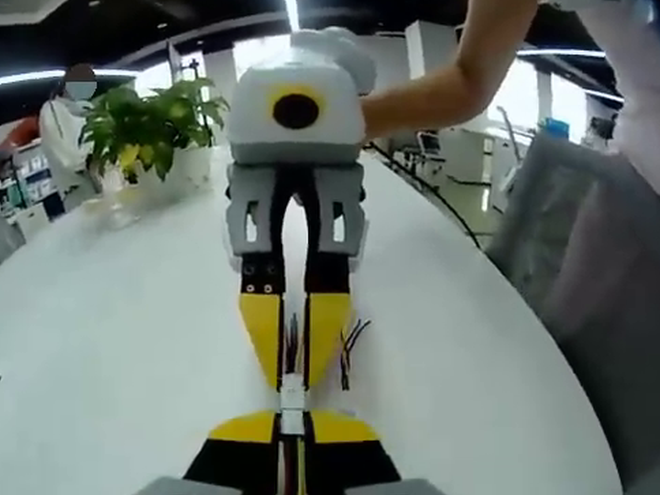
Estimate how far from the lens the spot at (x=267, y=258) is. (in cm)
Roughly 15.0cm
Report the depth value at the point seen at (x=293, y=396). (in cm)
Roughly 11.2cm
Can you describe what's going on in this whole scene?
Two grippers with yellow-and-black fingers meet over a white table, holding a small white piece with coloured wires attached. Someone's bare arm reaches in behind the far gripper, and a leafy plant sits to the left. The background is a bright indoor space with long ceiling lights, chairs, and another person standing at the left.
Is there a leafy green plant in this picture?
Yes, on the left.
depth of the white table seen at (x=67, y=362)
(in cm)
Roughly 17.6cm
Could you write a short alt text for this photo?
Two yellow-tipped grippers hold a small white wired part between them above a white table.
